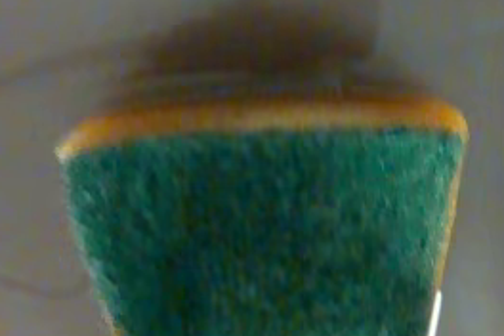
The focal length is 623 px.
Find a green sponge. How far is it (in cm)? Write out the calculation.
Position in the image: (264, 281)
Edge pixels: (103, 310), (434, 310)
Size in pixels = 434 - 103 = 331 px
Physical size ≈ 4.5 cm
Distance = focal length · physical size / size in pixels = 623 · 4.5 / 331 = 8.5 cm
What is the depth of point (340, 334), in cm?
8.2
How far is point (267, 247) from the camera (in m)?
0.079
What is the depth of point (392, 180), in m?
0.079
